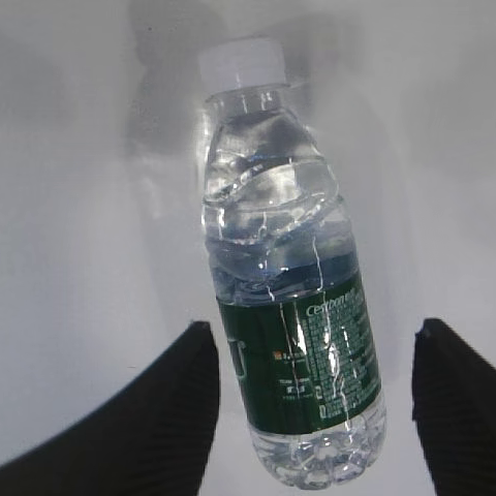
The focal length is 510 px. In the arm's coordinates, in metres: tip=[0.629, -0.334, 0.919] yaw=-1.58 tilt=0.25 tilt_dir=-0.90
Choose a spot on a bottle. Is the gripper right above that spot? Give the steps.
Bottle: at (291, 320)
Where the gripper would land: (275, 251)
Gap right in the picture ≈ 0.005 m
Gap up in the picture ≈ -0.025 m
Picture right, in the arm's axes = (cos(yaw), sin(yaw)) = (cos(-1.58), sin(-1.58)) = (-0.009, -1.000)
Picture up, in the arm's axes = (-sin(yaw), cos(yaw)) = (1.000, -0.009)
Move = gap right · picture right + gap up · picture up = 0.005 · (-0.009, -1.000) + (-0.025) · (1.000, -0.009) = (-0.025, -0.005) m
New position = tip + move = (0.629, -0.334) + (-0.025, -0.005) = (0.604, -0.339) m
Length of the move = √((-0.025)² + (-0.005)²) = 0.025 m
Lined up (within 0.02 m)? 0.025 ≥ 0.02, so no
